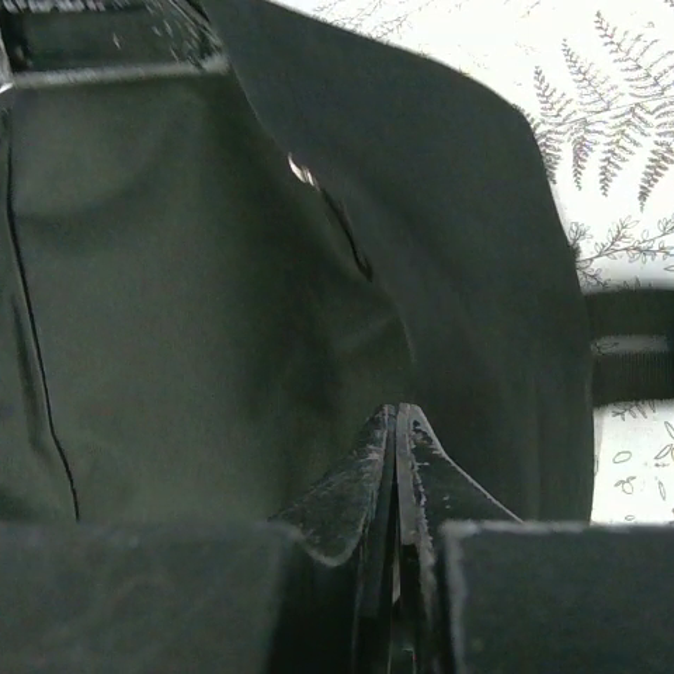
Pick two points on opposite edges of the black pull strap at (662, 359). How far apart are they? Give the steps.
Physical size ≈ 5.0 cm
Opposite edges: (655, 289), (666, 399)
Apparent size = sqrt((666 - 655)^2 + (399 - 289)^2) = 111 px
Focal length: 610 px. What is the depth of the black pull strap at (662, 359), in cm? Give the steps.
Distance from the camera = focal length * physical size / apparent size = 610 * 5.0 / 111 = 27.5 cm
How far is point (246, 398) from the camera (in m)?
0.243
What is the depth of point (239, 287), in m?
0.240
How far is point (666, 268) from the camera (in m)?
0.276
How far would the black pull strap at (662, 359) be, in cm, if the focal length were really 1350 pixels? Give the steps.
Distance from the camera = focal length * physical size / apparent size = 1350 * 5.0 / 111 = 60.8 cm
